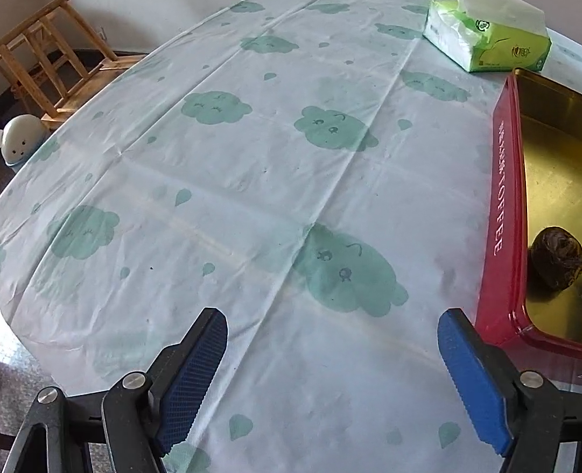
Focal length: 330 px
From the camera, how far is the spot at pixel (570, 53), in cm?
Maybe 33.5 cm.
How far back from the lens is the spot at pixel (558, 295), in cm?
The depth is 15.3 cm.
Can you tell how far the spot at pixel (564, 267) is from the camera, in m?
It's 0.138 m away.
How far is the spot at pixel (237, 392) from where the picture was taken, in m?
Approximately 0.148 m.
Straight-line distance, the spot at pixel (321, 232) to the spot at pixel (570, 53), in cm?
That's roughly 54.6 cm.
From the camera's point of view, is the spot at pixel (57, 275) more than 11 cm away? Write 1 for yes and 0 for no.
1
